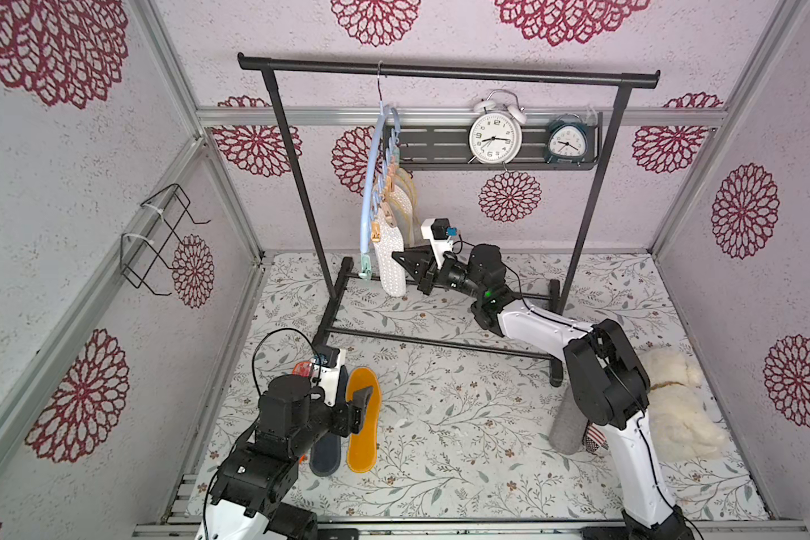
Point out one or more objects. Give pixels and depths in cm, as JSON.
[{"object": "small green alarm clock", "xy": [568, 143], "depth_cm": 91.5}, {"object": "white twin-bell alarm clock", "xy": [495, 134], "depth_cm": 89.1}]
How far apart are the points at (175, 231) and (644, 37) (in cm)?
101.0
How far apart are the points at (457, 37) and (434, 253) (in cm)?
43.9
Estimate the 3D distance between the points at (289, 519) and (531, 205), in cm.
92.8
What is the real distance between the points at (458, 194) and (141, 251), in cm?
72.4
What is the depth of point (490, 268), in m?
0.737
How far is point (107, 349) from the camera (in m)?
0.720
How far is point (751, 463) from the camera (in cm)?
90.7
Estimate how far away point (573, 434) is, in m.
0.862
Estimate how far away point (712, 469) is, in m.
0.847
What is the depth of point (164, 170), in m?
0.866
